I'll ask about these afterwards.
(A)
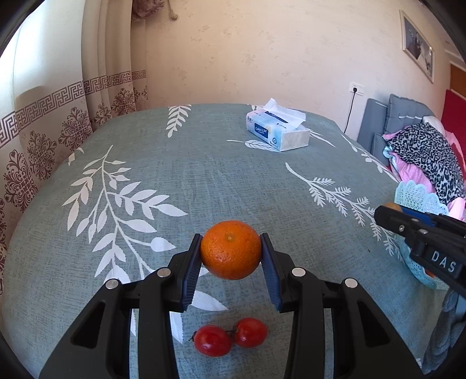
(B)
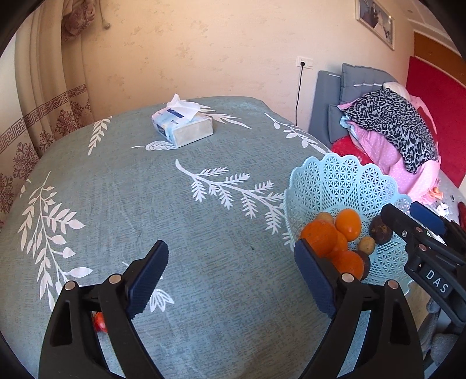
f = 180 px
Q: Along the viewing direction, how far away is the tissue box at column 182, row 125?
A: 314 mm
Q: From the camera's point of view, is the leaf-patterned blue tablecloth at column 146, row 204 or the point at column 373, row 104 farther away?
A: The point at column 373, row 104
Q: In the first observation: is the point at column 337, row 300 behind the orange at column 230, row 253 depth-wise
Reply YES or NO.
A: NO
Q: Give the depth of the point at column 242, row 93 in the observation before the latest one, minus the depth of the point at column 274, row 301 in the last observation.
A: 839 mm
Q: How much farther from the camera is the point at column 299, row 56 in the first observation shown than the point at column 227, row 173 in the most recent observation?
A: 564 mm
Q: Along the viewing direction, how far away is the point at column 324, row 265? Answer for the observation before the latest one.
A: 166 mm
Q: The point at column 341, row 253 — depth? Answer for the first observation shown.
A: 176 mm
